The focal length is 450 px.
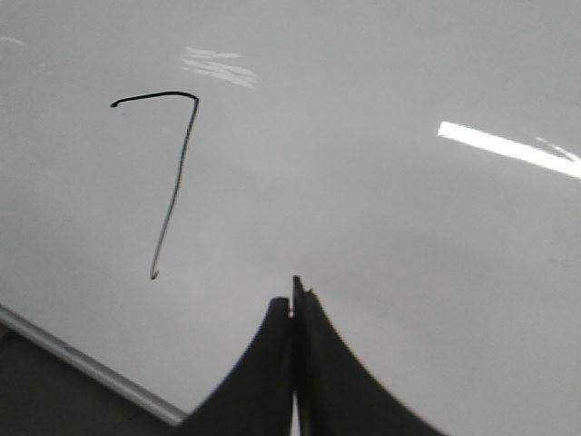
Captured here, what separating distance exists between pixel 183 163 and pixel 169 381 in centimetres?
21.1

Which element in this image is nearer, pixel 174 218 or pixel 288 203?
pixel 288 203

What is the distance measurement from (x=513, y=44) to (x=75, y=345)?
1.588 feet

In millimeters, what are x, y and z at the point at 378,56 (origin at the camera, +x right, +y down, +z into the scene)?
(65, -108, 323)

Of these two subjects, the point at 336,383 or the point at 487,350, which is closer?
the point at 336,383

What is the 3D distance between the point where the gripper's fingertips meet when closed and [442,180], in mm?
232

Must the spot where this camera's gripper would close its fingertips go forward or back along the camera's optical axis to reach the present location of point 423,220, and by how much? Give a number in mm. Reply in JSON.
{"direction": "forward", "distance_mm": 208}

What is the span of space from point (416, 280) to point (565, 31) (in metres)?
0.19

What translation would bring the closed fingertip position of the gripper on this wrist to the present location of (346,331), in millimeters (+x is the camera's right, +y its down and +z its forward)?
(44, 67, 241)

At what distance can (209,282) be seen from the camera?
15.90 inches

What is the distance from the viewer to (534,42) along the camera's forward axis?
286 mm

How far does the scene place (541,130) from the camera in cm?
29.1

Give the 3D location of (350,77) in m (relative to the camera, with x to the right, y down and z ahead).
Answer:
(0.047, -0.096, 0.332)

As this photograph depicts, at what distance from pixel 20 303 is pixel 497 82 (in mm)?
514

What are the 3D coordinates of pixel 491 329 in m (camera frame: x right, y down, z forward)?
(0.144, 0.086, 0.317)

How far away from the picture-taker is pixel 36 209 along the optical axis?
47.1 cm

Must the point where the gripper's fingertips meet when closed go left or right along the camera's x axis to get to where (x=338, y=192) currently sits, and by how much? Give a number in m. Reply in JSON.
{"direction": "right", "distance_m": 0.036}

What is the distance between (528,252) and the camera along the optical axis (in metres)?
0.30

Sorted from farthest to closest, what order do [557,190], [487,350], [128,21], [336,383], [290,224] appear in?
1. [128,21]
2. [290,224]
3. [487,350]
4. [557,190]
5. [336,383]

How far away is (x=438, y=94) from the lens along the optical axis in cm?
31.1

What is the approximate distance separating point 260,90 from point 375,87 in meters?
0.09

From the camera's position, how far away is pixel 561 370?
30.6cm

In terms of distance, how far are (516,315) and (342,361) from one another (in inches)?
10.90

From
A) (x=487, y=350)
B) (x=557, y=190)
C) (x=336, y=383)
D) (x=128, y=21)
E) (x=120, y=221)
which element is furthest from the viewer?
(x=120, y=221)

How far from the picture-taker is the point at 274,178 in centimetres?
36.7

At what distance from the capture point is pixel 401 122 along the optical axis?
0.32m

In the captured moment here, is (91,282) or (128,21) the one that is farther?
(91,282)
